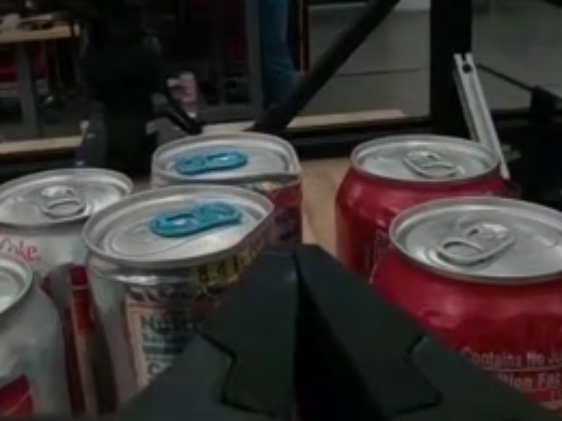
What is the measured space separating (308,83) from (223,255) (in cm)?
61.2

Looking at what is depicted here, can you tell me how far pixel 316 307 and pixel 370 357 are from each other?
0.014 meters

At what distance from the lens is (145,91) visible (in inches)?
29.31

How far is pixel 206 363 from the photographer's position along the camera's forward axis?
68mm

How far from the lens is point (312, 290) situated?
0.290 feet

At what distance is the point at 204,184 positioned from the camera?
0.752ft

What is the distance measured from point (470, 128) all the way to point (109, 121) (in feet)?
1.262

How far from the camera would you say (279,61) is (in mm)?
3162

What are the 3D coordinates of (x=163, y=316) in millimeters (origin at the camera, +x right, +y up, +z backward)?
(-29, -26, -171)

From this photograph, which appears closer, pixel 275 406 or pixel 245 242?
pixel 275 406

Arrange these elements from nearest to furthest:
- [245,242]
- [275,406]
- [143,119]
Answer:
[275,406] → [245,242] → [143,119]

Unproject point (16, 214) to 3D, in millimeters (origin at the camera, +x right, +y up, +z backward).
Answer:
(-92, -2, -236)

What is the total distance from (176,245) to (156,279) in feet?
0.037

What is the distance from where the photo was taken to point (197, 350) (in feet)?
0.234

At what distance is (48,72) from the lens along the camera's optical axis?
311.2 cm

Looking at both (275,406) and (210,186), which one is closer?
(275,406)

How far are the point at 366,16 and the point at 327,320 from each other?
70.7 centimetres

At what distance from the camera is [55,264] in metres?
0.226

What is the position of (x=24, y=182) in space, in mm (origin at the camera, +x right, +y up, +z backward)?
(-98, 11, -260)

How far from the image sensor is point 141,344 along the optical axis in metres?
0.173

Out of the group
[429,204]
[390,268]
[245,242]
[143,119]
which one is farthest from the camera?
[143,119]

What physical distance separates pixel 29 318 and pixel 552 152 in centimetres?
75.3

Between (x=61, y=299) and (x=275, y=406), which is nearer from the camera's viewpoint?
(x=275, y=406)
